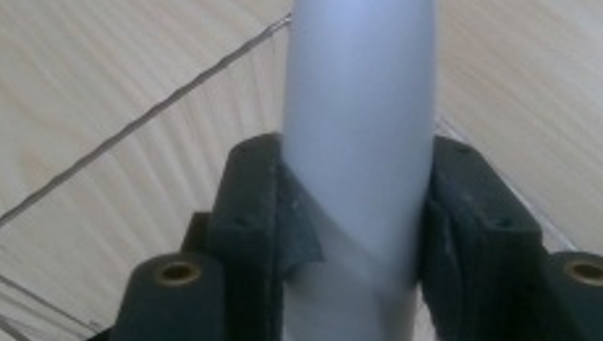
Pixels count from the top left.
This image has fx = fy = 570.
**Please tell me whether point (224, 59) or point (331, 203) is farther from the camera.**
point (224, 59)

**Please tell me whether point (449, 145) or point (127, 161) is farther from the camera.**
point (127, 161)

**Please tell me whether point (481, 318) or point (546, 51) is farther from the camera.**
point (546, 51)

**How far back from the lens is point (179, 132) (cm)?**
24.6

